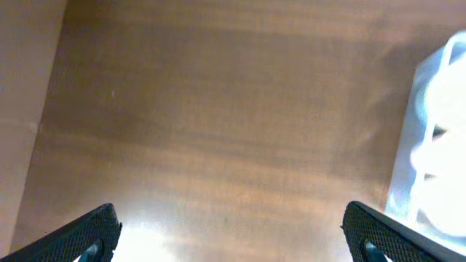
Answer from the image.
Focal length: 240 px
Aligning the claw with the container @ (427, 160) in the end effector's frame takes 11.2 inches right and 4.6 inches down.
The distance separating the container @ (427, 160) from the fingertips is 15.0 inches.
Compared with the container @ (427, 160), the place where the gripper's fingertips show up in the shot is lower.
